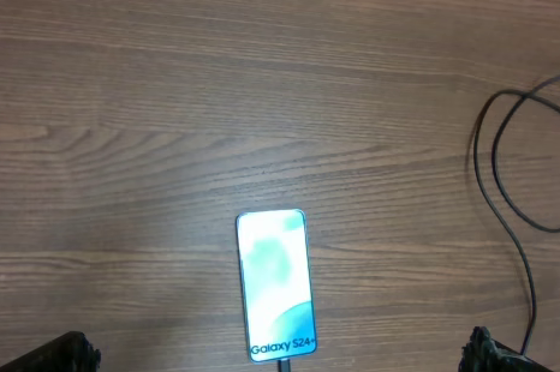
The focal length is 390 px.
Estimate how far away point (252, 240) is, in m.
0.418
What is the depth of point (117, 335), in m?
0.384
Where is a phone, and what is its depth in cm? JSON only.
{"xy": [280, 330], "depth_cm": 41.8}
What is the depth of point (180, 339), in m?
0.399
